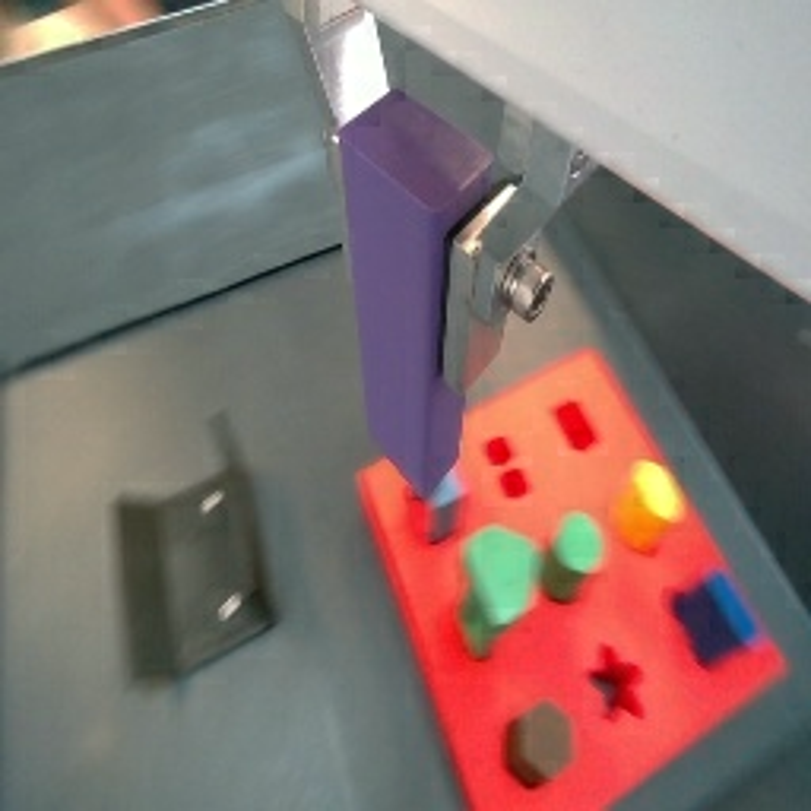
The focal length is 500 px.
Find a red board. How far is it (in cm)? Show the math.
Position in the image: (552, 651)
Opposite edges: (426, 670), (698, 520)
Apparent span = sqrt((698 - 426)**2 + (670 - 520)**2) = 311 px
Real span ~ 23.0 cm
Depth = focal length * real span / apparent span = 500 * 23.0 / 311 = 37.0 cm
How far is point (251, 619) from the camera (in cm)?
40.5
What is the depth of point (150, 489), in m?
0.460
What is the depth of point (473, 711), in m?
0.335
